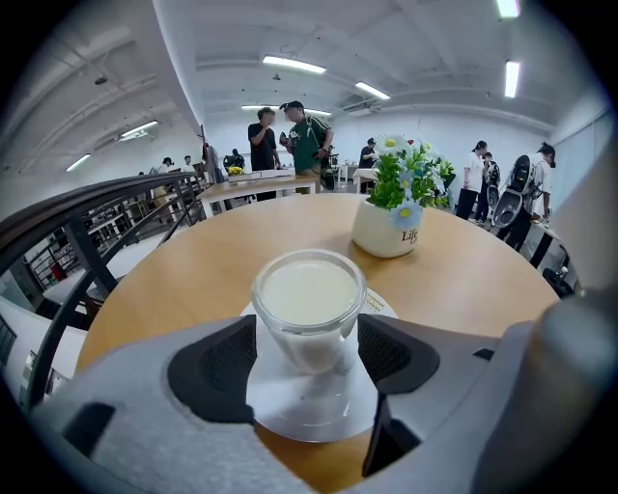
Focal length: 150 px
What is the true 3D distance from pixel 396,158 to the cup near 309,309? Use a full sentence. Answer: The 3D distance between pixel 396,158 and the cup near 309,309 comes to 18.4 cm.
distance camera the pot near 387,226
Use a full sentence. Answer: From the look of it, the pot near 387,226 is 19.3 cm from the camera.
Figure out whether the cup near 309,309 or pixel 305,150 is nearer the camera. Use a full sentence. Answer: Comparing pixel 305,150 with the cup near 309,309, the nearer to the camera is the cup near 309,309.
